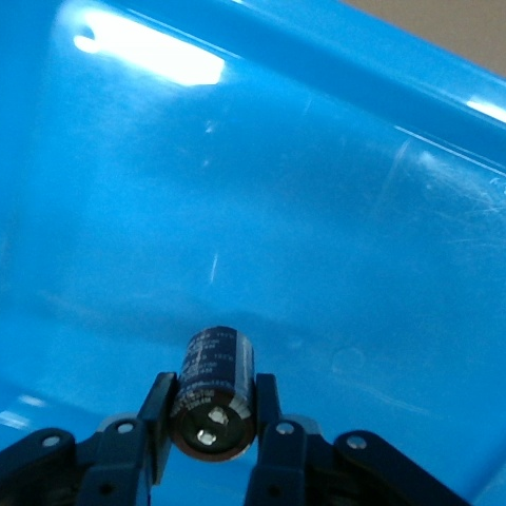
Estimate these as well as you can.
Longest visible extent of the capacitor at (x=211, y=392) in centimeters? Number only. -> 5.0
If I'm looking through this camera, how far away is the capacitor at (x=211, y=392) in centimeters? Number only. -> 13.3
